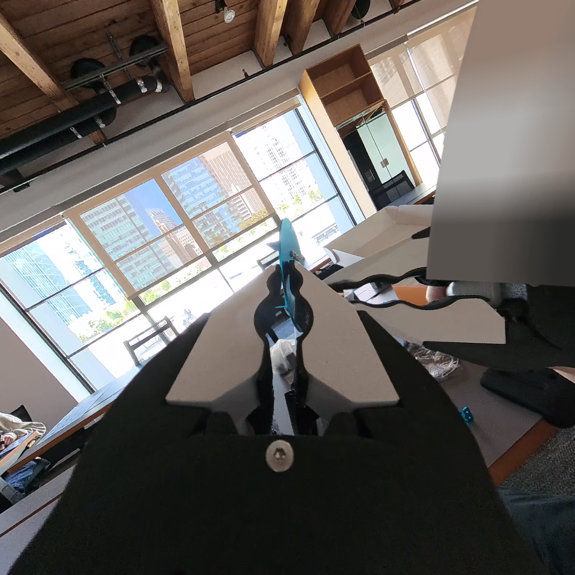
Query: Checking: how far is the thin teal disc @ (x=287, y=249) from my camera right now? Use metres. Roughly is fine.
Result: I'd estimate 0.14 m.
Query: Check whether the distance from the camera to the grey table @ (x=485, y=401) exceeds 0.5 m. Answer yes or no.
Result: no
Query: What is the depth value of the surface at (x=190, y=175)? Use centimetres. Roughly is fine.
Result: It's about 357 cm away.
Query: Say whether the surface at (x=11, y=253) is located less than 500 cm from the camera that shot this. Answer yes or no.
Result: yes
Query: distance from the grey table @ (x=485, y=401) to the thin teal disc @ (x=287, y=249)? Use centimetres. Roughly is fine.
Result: About 41 cm apart.
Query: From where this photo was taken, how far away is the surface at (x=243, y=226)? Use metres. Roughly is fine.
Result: Estimated at 3.83 m.
